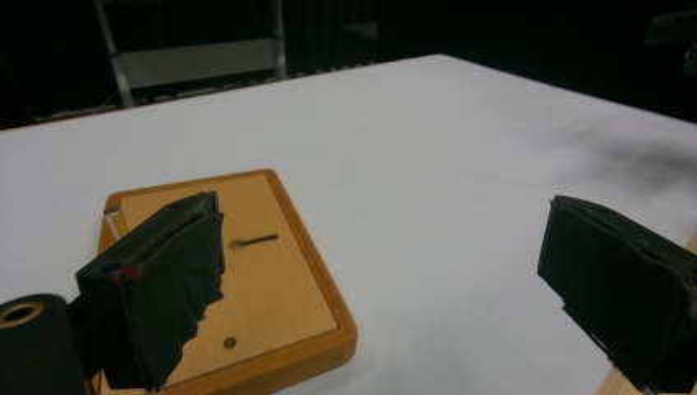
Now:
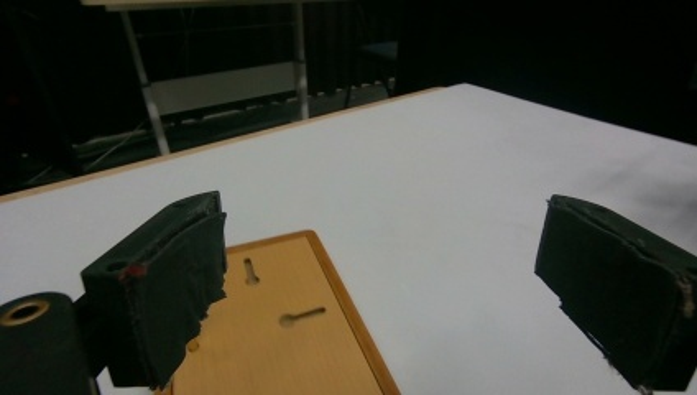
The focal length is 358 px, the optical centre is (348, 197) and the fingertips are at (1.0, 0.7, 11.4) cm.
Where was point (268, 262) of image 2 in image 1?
[223, 195]
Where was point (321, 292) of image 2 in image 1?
[275, 221]
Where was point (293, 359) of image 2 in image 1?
[240, 278]
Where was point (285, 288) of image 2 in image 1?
[237, 217]
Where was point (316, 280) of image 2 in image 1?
[271, 211]
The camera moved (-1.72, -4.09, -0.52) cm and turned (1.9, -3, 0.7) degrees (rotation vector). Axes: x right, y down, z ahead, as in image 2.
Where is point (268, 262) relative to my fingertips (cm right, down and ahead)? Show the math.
In image 1: (223, 195)
Lens distortion: small
With the camera's turn undone = (223, 195) rotated by (-1.9, 3, -0.7) degrees = (244, 208)
Parallax in y = 208 - 262 = -54 px
Pixels from centre = 208 - 197 = 11 px
Depth = (focal length * move down - pixels from centre * move ahead) / parallax = (358 * (-4.09) - 11 * (-0.52)) / (-54) = (-1464.22 - (-5.72)) / (-54) = -1458.5 / (-54) = 27.0 cm
Right of the camera = (x - centre x) * depth / focal length = (268 - 348) * 27.0 / 358 = -6.0 cm
Down from the camera = (y - centre y) * depth / focal length = (262 - 197) * 27.0 / 358 = 4.9 cm
From the fingertips = (right, down, depth) - fingertips = (-6.0, 4.9, 27.0) - (1.0, 0.7, 11.4) = (-7.0, 4.2, 15.6) cm
Between the fingers? no
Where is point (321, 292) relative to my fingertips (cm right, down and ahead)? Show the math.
In image 1: (275, 221)
Lens distortion: small
With the camera's turn undone = (275, 221) rotated by (-1.9, 3, -0.7) degrees = (295, 233)
Parallax in y = 233 - 292 = -59 px
Pixels from centre = 233 - 197 = 36 px
Depth = (focal length * move down - pixels from centre * move ahead) / parallax = (358 * (-4.09) - 36 * (-0.52)) / (-59) = (-1464.22 - (-18.72)) / (-59) = -1445.5 / (-59) = 24.5 cm
Right of the camera = (x - centre x) * depth / focal length = (321 - 348) * 24.5 / 358 = -1.8 cm
Down from the camera = (y - centre y) * depth / focal length = (292 - 197) * 24.5 / 358 = 6.5 cm
From the fingertips = (right, down, depth) - fingertips = (-1.8, 6.5, 24.5) - (1.0, 0.7, 11.4) = (-2.8, 5.8, 13.1) cm
Between the fingers? no
